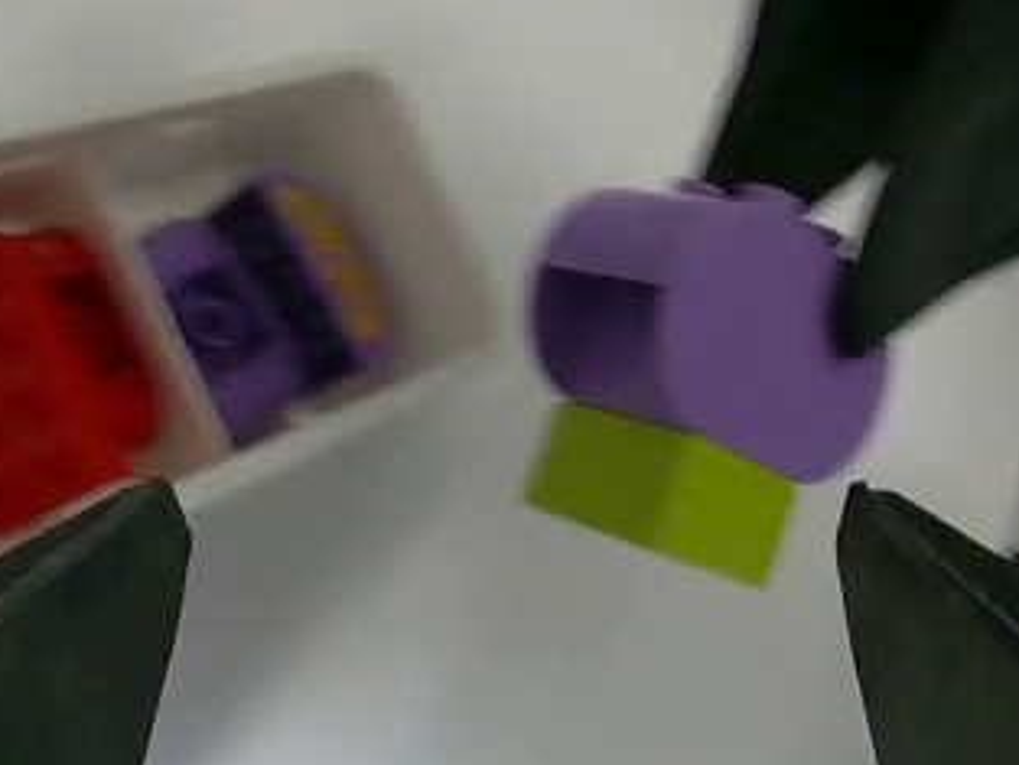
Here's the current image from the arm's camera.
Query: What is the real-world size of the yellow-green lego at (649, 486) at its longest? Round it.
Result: 0.04 m
